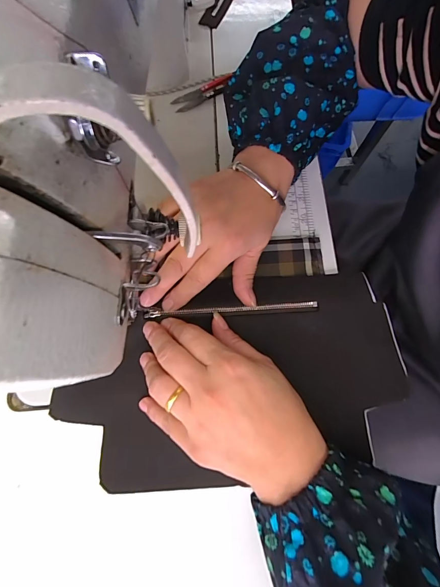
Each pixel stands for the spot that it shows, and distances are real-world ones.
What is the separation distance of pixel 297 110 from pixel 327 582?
0.323 m

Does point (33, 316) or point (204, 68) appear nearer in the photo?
point (33, 316)

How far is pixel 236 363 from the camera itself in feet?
0.759

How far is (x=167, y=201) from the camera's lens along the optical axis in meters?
0.265

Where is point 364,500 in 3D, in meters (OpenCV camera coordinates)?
(0.091, 0.125, 0.210)

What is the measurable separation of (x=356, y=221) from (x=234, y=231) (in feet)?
1.090

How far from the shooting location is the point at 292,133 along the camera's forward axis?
0.252m

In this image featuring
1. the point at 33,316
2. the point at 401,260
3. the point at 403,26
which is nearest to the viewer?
the point at 33,316

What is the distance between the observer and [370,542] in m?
0.193

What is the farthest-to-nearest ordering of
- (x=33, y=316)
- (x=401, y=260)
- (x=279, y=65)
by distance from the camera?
(x=401, y=260)
(x=279, y=65)
(x=33, y=316)

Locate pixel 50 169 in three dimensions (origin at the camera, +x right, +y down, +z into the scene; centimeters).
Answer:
(-5.0, -3.8, 8.9)

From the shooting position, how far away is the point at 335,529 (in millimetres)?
201

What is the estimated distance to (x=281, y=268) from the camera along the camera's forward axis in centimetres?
29.9

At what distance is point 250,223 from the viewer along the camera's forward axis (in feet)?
0.812

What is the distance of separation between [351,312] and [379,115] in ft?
1.839

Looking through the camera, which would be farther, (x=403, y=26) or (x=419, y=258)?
(x=419, y=258)

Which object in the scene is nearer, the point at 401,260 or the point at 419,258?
the point at 419,258

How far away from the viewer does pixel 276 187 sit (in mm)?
261

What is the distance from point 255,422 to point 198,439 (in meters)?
0.041

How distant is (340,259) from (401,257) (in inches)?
5.03

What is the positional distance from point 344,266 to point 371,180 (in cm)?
87.1

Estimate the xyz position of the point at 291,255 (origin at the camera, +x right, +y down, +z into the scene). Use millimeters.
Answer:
(71, -41, 300)

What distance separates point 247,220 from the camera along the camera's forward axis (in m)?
0.246
